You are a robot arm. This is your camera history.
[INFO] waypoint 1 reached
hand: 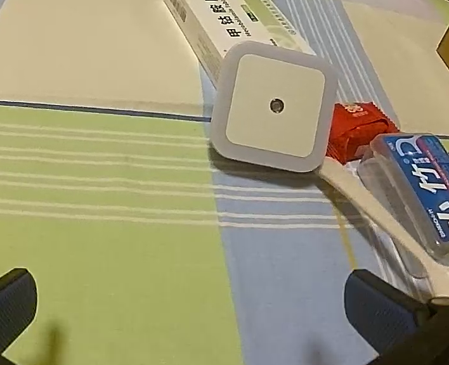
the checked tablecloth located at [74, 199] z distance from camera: 8.9 inches
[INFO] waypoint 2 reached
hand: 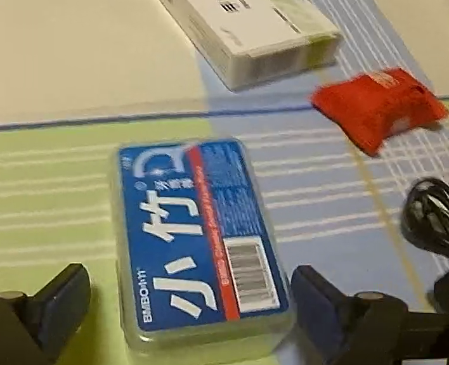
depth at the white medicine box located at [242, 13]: 9.8 inches
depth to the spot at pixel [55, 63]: 9.6 inches
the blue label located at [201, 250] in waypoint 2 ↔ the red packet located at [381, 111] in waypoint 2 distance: 5.3 inches
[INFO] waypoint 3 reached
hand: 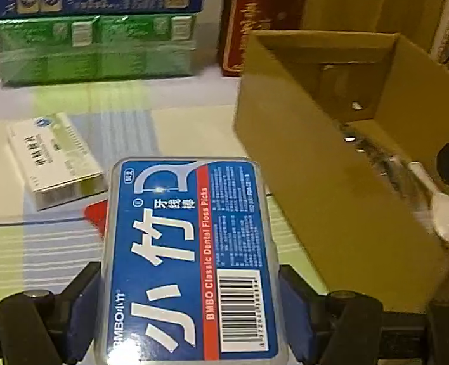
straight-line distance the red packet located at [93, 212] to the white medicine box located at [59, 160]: 2.6 inches
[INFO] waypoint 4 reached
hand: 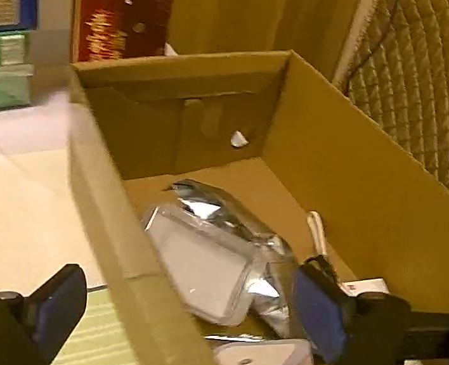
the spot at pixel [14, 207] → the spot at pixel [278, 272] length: 9.2 inches
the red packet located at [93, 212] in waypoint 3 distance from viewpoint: 16.7 inches
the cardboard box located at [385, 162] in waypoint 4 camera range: 14.2 inches
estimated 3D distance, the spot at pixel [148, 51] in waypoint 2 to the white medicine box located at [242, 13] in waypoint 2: 2.2 inches
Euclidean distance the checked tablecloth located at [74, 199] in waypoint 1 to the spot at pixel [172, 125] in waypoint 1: 3.0 inches
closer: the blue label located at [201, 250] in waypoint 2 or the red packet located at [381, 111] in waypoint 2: the blue label
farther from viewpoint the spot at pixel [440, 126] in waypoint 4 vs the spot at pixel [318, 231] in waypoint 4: the spot at pixel [440, 126] in waypoint 4
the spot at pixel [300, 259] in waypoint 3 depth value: 16.8 inches
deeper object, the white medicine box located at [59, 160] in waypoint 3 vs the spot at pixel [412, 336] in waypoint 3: the white medicine box located at [59, 160] in waypoint 3
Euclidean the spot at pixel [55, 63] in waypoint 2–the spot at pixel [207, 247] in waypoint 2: 6.2 inches
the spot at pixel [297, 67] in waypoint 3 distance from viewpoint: 20.8 inches
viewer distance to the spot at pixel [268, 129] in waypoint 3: 18.5 inches
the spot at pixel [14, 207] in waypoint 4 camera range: 15.4 inches
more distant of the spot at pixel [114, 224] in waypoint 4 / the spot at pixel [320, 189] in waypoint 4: the spot at pixel [320, 189] in waypoint 4
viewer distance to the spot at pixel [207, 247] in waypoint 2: 5.7 inches
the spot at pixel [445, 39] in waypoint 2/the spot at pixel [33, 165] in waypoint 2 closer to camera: the spot at pixel [33, 165] in waypoint 2
